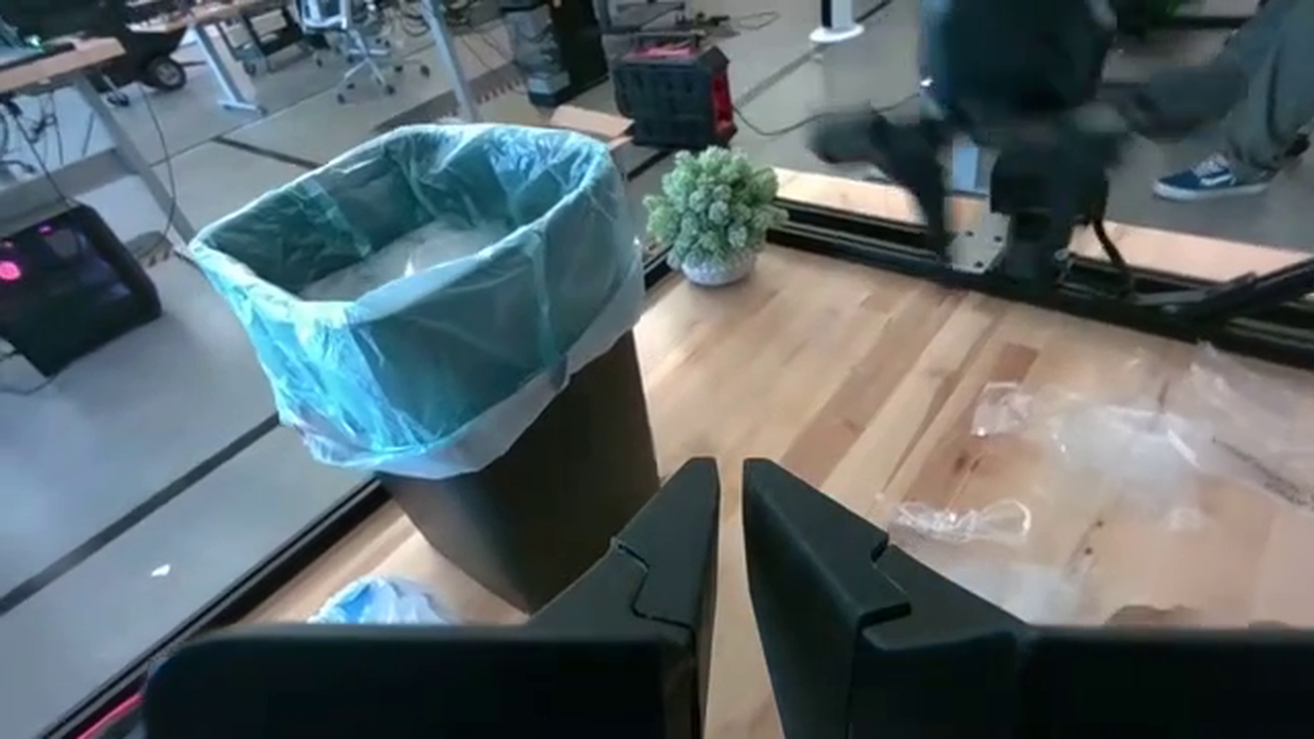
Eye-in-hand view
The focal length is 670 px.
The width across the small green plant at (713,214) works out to 5.2 in.
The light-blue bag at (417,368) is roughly 8.7 in across.
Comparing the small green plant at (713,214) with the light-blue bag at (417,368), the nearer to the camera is the light-blue bag.
